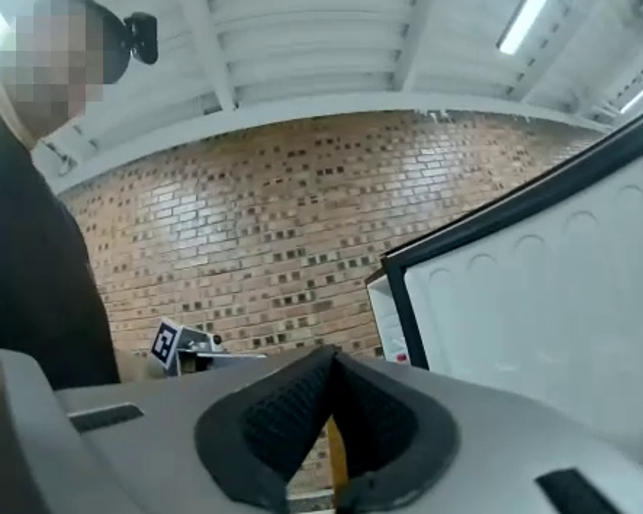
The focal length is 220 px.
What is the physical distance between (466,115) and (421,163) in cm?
90.3

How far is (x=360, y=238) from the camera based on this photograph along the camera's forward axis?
1248 mm

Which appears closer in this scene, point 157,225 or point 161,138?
point 157,225

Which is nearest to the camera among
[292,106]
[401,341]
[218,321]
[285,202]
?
[401,341]

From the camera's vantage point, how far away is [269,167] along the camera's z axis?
4.431ft

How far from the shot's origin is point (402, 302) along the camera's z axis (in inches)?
13.36

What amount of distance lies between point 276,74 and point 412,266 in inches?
76.76

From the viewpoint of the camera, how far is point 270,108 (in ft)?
4.88

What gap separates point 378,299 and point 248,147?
1.34 meters

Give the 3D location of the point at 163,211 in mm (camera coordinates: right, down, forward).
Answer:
(-1075, -288, 1283)

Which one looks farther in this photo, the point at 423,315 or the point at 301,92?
the point at 301,92

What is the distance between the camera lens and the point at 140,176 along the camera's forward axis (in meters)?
1.36

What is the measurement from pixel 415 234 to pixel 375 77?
1574 mm

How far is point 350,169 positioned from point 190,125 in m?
1.36

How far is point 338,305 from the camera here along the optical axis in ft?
3.81

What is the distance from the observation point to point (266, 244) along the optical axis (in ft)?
4.04

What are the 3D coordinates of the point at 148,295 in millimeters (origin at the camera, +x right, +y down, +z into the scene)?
(-1061, 255, 1157)

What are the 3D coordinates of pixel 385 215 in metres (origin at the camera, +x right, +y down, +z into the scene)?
(0.392, -0.252, 1.282)

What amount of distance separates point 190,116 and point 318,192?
1.45 m

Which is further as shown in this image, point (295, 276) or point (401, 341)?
point (295, 276)

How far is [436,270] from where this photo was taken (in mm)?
289

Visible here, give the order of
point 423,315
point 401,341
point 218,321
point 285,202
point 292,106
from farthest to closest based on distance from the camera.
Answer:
point 292,106, point 285,202, point 218,321, point 401,341, point 423,315

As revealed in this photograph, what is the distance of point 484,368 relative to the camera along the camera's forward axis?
0.759ft
